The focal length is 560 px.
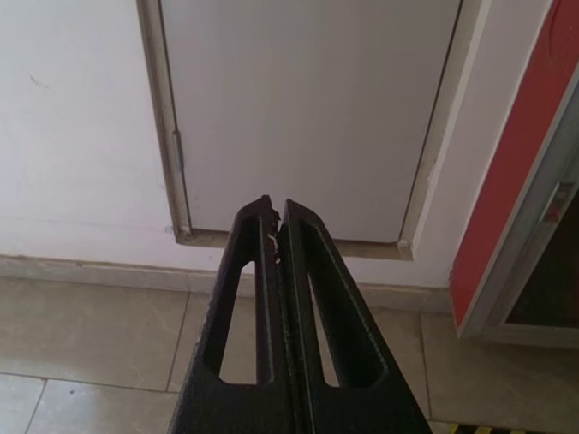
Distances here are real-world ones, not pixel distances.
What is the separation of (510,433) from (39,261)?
3.968 ft

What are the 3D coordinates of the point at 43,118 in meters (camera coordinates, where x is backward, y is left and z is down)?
(-1.108, 0.508, -0.205)

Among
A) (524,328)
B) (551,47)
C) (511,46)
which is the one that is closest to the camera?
(551,47)

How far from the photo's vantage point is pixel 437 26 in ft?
3.226

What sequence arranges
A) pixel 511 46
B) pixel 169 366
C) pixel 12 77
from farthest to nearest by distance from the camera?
pixel 169 366 → pixel 12 77 → pixel 511 46

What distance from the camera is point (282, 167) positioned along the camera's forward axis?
1.213 metres

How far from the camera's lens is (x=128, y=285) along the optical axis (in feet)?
4.781

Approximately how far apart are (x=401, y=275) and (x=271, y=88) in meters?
0.583

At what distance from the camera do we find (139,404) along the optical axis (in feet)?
4.068

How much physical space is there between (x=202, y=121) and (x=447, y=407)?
2.721 ft

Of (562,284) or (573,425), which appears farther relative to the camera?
(573,425)

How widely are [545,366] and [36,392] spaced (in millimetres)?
1197

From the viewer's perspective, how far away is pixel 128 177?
3.982 feet

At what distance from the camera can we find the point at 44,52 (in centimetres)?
100.4

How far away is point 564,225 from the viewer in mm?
993

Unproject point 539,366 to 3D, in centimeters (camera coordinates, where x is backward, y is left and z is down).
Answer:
(-135.2, -57.8, 35.1)

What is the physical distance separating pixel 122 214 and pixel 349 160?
54.2 cm

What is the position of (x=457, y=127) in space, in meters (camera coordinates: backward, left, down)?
(-1.083, -0.308, -0.165)

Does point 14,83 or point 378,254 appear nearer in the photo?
point 14,83

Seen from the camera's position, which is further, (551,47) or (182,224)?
(182,224)

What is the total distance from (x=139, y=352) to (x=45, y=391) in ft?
0.774

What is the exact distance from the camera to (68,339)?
1344mm

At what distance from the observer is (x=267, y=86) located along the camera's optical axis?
1.074 meters
